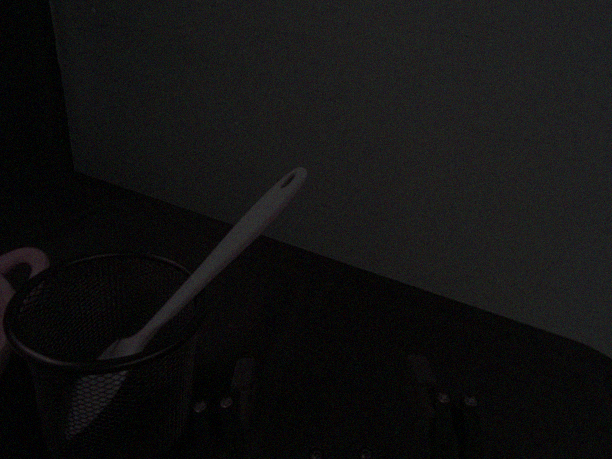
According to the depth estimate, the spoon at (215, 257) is 20.7 centimetres from the camera.
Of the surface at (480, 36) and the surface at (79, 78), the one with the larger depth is the surface at (79, 78).
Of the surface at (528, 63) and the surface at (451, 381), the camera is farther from the surface at (528, 63).
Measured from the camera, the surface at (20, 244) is 37.0 centimetres away.
